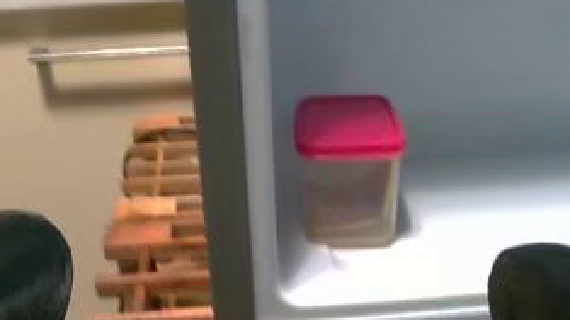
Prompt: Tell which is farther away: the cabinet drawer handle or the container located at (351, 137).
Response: the cabinet drawer handle

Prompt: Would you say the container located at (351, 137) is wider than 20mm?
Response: yes

